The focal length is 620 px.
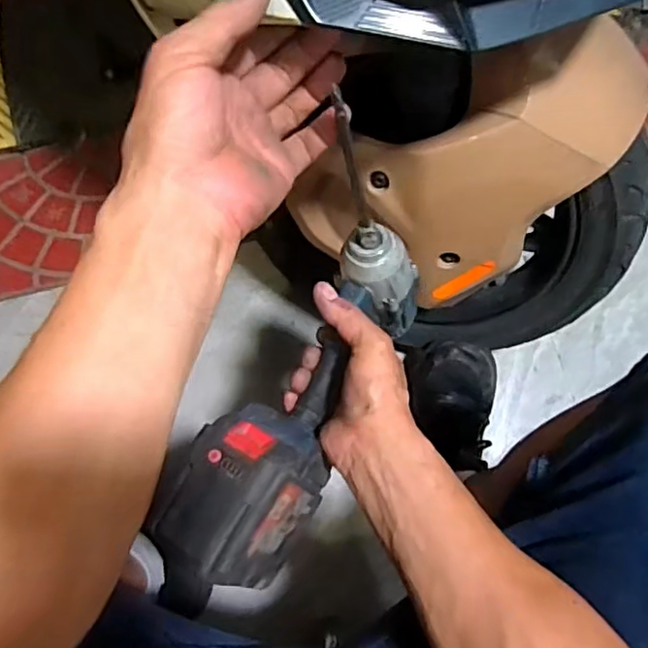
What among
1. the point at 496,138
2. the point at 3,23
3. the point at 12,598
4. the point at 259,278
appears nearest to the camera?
the point at 12,598

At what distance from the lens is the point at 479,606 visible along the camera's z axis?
1.206ft

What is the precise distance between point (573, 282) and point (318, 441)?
1.103ft

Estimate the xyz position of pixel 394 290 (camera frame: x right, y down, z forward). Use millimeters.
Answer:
(55, -26, 482)

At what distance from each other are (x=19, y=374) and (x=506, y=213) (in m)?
0.39

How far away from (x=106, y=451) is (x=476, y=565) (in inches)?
9.19

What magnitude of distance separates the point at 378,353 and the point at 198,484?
15.5 centimetres

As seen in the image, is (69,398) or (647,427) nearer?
(69,398)

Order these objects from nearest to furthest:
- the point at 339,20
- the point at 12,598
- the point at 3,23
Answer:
the point at 12,598, the point at 339,20, the point at 3,23

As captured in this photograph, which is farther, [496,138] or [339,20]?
[496,138]

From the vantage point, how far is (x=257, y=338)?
850 mm

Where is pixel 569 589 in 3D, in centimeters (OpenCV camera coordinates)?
(14.7, 15.8, 36.8)

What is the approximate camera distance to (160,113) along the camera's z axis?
0.30m

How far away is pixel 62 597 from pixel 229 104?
267 millimetres

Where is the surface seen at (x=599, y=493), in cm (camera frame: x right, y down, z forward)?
(16.4, 10.1, 36.7)

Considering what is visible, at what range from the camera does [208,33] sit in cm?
30.7

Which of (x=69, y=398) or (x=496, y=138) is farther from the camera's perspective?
(x=496, y=138)

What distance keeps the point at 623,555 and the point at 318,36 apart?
35.1 centimetres

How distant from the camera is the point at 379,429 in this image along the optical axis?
1.417 feet

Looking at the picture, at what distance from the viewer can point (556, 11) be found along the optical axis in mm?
344

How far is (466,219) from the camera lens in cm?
52.6

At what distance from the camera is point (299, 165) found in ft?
1.26

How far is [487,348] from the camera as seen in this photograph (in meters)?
0.74
